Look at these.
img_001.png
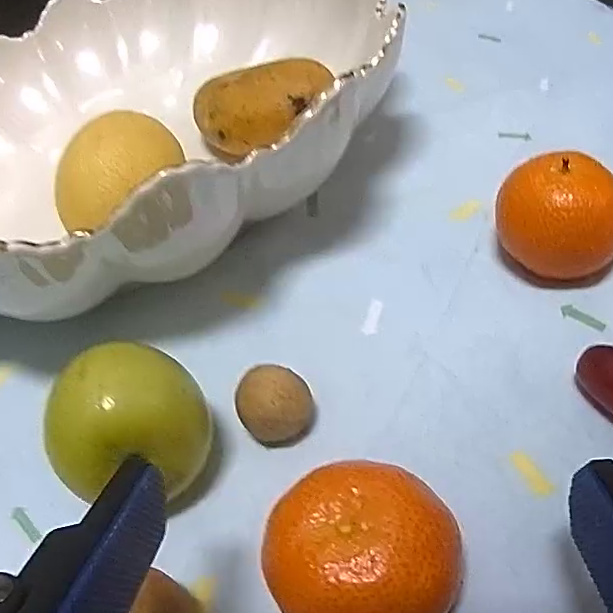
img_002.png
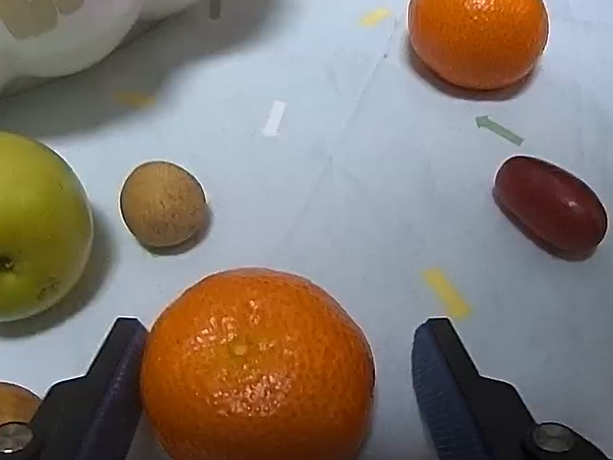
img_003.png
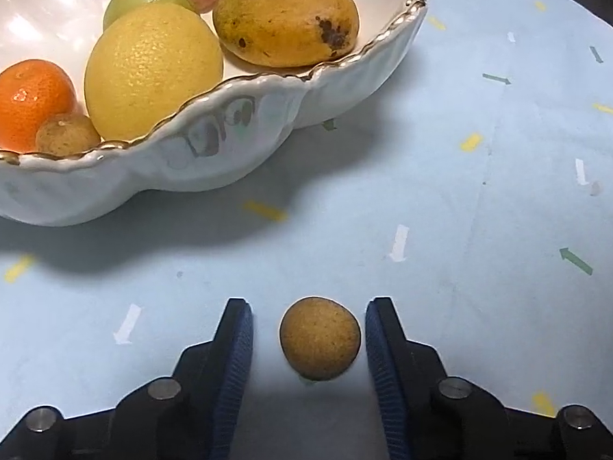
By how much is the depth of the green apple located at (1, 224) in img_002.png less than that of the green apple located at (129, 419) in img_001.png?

3.1 centimetres

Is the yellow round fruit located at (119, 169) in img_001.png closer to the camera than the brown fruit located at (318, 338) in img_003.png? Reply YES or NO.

NO

